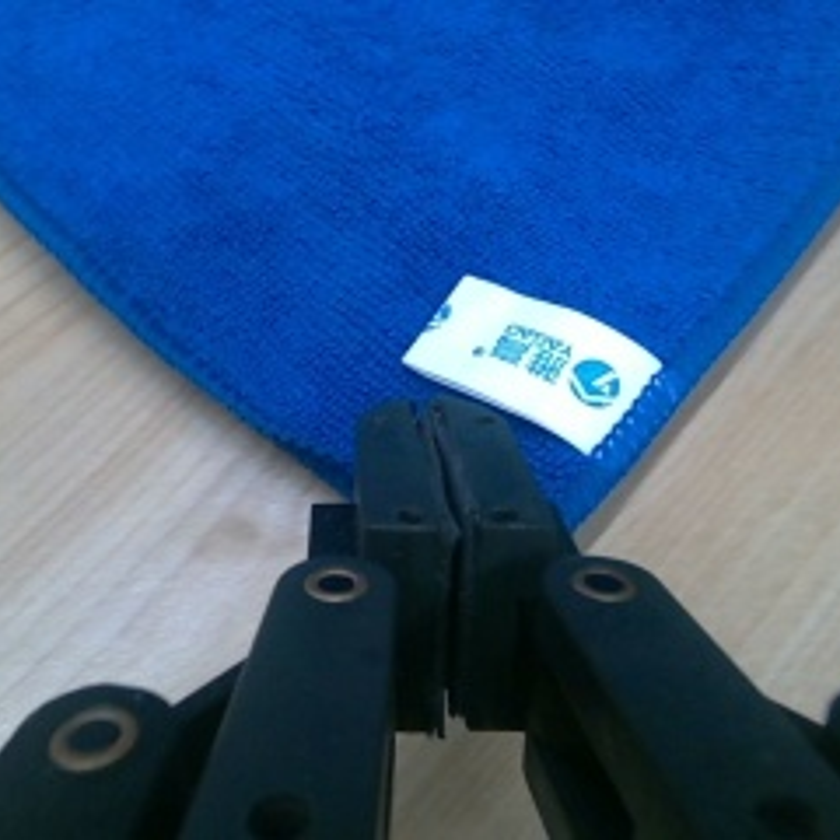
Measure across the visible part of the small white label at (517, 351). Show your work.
Real size ≈ 3.7 cm
Edge pixels: (437, 313), (630, 405)
Apparent size = √((630 - 437)² + (405 - 313)²) = 214 px
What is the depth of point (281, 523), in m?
0.124
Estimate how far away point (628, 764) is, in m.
0.055
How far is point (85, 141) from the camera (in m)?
0.146
